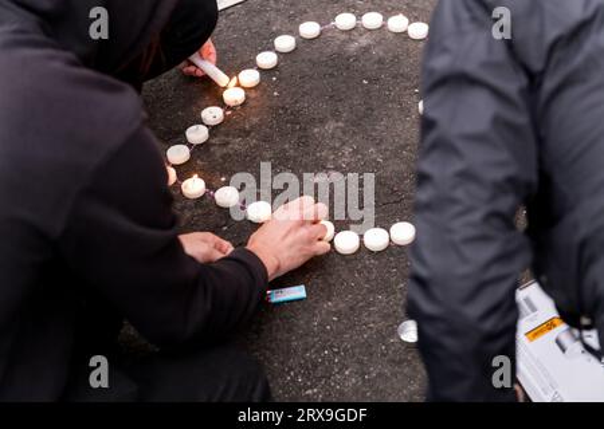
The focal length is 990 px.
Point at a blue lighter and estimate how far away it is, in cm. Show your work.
Position in the image: (286, 295)
Endpoints: (267, 298), (305, 291)
Apparent size = sqrt((305 - 267)**2 + (298 - 291)**2) = 39 px
Physical size ~ 6.4 cm
Depth = focal length * physical size / apparent size = 990 * 6.4 / 39 = 162.5 cm
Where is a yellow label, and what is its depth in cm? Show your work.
Position in the image: (544, 329)
Endpoints: (528, 338), (561, 319)
Apparent size = sqrt((561 - 528)**2 + (338 - 319)**2) = 38 px
Physical size ~ 6.0 cm
Depth = focal length * physical size / apparent size = 990 * 6.0 / 38 = 156.3 cm
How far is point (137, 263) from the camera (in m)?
1.25
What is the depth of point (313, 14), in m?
2.19
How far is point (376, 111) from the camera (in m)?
1.94
